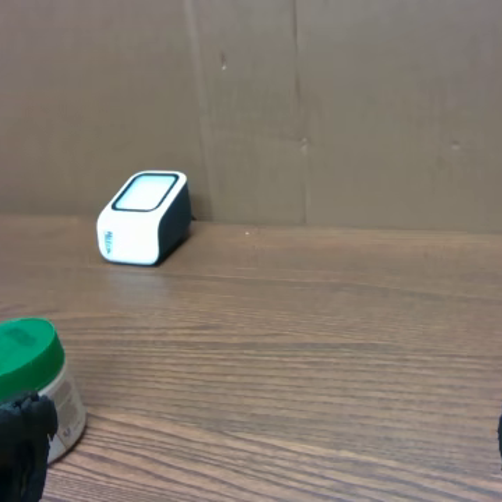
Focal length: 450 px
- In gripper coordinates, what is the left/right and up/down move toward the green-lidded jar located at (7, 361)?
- left 17.3 cm, down 10.9 cm
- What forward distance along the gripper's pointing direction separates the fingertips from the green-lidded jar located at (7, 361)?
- 15.2 cm
